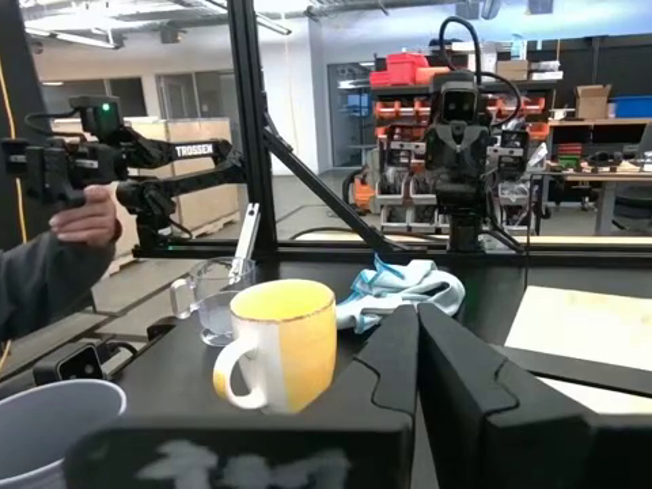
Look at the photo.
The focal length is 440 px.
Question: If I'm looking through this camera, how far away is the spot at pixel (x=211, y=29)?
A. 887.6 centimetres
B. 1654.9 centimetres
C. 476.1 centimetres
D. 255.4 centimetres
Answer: C

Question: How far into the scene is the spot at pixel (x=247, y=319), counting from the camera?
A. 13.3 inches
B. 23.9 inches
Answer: A

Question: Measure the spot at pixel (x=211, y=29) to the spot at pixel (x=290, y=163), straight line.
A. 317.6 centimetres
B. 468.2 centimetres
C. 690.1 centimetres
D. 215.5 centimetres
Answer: B

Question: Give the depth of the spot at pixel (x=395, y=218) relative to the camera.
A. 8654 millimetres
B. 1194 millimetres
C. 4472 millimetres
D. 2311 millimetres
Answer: D

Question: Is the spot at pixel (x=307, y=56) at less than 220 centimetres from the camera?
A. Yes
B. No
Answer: B

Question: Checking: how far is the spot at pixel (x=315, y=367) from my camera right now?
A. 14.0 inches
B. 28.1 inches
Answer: A

